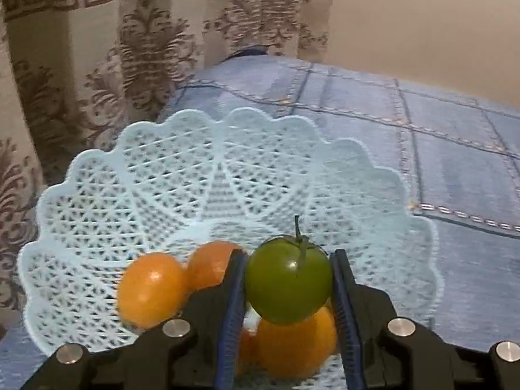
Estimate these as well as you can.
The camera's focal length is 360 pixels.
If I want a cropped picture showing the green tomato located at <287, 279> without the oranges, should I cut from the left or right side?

Left

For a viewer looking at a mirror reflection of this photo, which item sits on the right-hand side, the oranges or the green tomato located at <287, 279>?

The oranges

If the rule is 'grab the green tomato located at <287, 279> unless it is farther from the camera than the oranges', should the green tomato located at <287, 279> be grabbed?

Yes

